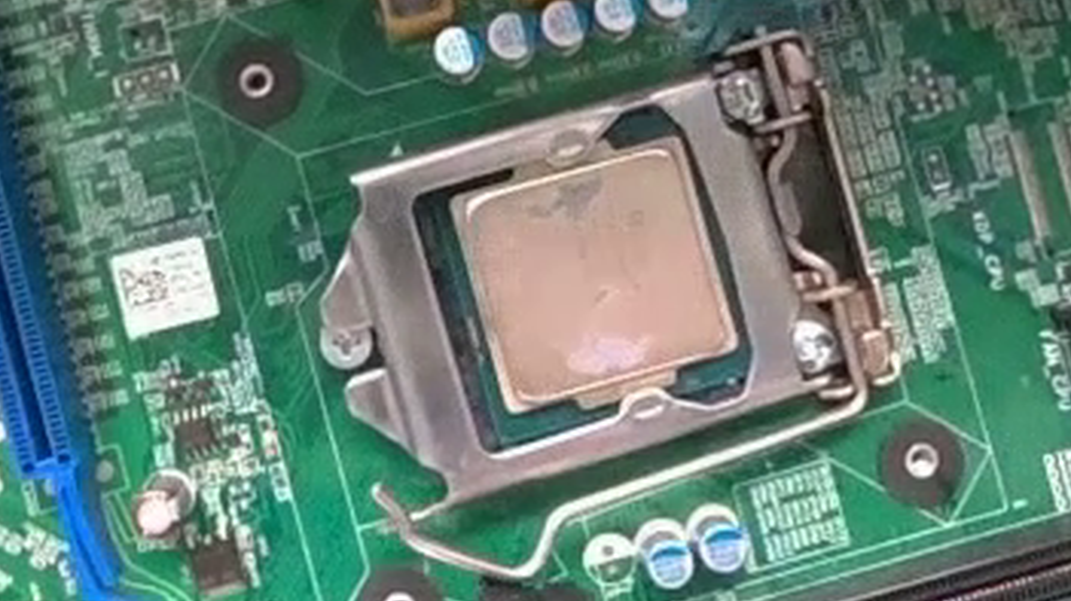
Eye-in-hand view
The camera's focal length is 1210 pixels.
Operator: Before I do anything, I need to know how wide the small square silver-grey cpu is.
Robot: 32 millimeters
Operator: What's the range from the camera to the small square silver-grey cpu?
Robot: 159 millimeters
Operator: Could you estimate how far the green motherboard is from the camera?
Robot: 164 millimeters
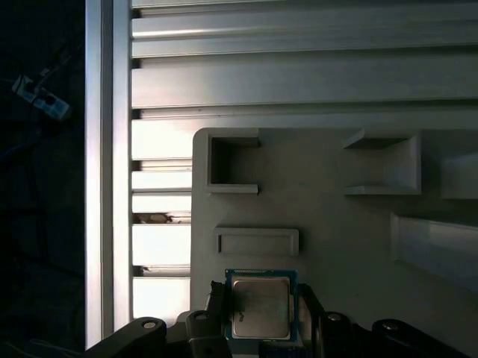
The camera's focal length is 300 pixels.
Operator: What's the range from the camera to the cpu?
Robot: 148 millimeters
Operator: Could you estimate how far the open-sided pocket is from the camera?
Robot: 212 millimeters
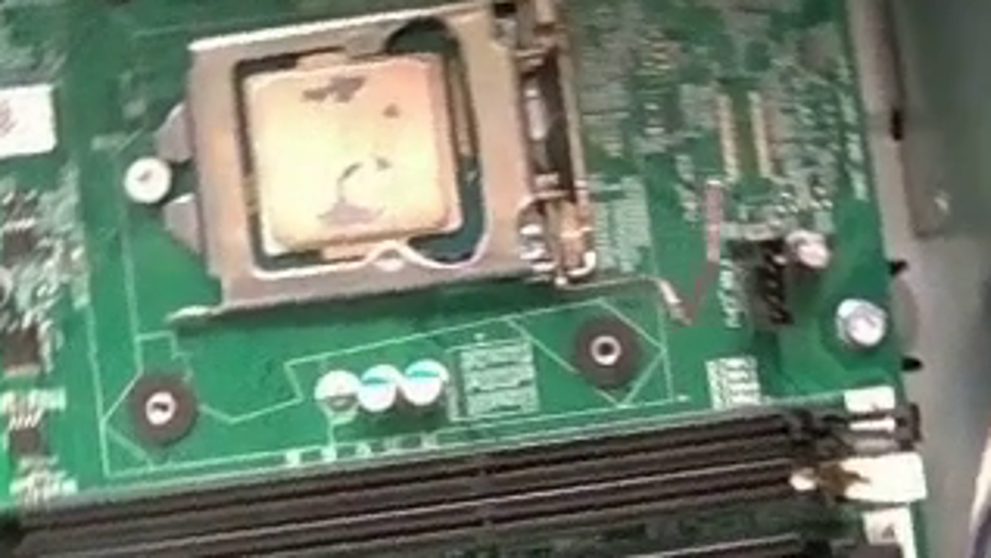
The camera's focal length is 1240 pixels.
Operator: What's the range from the camera to the small flat square cpu?
Robot: 203 millimeters
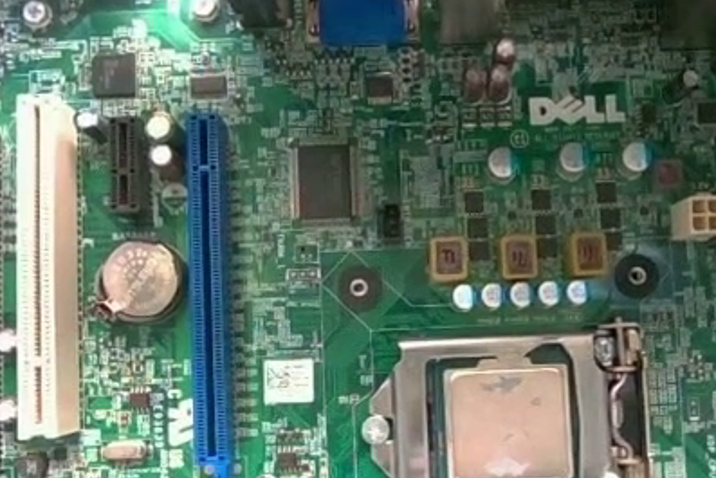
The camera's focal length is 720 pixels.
Operator: What's the range from the camera to the cpu?
Robot: 183 millimeters
